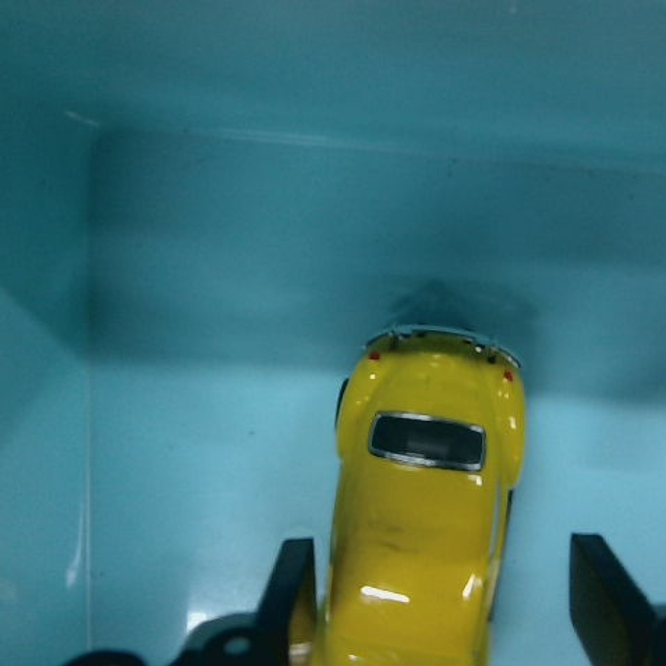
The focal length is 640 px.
Q1. how much distance between gripper fingers and the yellow beetle car @ (x=427, y=530)
A1. I estimate 2.2 cm.

